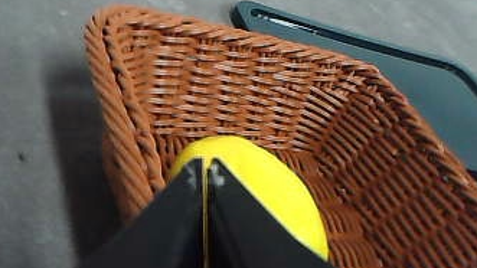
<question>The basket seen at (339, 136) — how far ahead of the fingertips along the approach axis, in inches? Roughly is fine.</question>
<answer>9</answer>
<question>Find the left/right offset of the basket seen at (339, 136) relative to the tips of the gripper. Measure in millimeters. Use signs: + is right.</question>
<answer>78</answer>
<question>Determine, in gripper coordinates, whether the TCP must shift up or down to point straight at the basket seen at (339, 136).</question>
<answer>down</answer>
